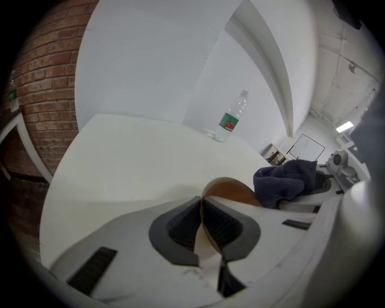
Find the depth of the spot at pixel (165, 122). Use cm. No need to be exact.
about 34 centimetres

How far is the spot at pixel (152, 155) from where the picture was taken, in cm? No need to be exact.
about 19 centimetres

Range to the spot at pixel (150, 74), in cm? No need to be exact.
about 21 centimetres

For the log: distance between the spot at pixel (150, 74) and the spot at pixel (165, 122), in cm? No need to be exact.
about 18 centimetres

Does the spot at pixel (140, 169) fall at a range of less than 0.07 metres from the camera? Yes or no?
no

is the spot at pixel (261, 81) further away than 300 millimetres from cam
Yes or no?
yes

